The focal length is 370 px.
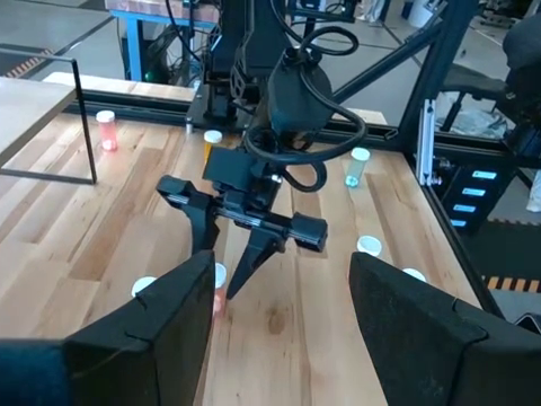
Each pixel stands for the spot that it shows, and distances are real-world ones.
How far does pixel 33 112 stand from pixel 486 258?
1.906 metres

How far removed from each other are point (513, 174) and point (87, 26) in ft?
13.704

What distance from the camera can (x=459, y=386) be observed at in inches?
2.42

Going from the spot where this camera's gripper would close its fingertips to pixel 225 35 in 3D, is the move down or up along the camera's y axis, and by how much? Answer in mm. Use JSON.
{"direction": "up", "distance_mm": 293}

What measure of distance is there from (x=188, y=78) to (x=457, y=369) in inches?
112.03

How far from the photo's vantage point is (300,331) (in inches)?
15.42

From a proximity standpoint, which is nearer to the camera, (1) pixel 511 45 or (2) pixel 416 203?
(2) pixel 416 203

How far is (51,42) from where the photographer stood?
126.54 inches

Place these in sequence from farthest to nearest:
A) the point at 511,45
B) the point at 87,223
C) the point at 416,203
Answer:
1. the point at 511,45
2. the point at 416,203
3. the point at 87,223

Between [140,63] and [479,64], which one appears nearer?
[140,63]

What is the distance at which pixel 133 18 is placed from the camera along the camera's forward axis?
1.576m

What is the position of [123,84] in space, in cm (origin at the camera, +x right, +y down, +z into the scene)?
(-33.2, -26.8, 80.8)

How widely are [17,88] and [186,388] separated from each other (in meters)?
0.481

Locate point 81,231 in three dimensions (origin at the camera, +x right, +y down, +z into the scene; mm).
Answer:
(-244, 37, 459)

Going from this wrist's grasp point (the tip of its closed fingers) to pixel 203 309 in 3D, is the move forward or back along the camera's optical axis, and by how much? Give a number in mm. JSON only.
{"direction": "back", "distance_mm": 25}

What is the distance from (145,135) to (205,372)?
45.7 cm

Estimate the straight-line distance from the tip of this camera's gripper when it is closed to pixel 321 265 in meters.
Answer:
0.369

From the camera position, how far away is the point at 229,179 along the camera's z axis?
0.351 meters

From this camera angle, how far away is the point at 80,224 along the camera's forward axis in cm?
46.7

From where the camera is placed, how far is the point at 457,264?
1.648ft

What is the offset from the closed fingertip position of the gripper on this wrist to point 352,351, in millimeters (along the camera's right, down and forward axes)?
(79, 134, 271)

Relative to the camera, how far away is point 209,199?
1.218 ft

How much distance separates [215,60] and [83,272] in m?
0.406

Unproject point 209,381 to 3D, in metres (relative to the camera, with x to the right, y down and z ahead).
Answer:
(-0.058, 0.169, 0.340)

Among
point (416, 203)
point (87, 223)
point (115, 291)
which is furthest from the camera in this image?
point (416, 203)

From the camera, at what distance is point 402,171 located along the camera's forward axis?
67.4 cm

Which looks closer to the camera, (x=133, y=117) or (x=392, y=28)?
(x=133, y=117)
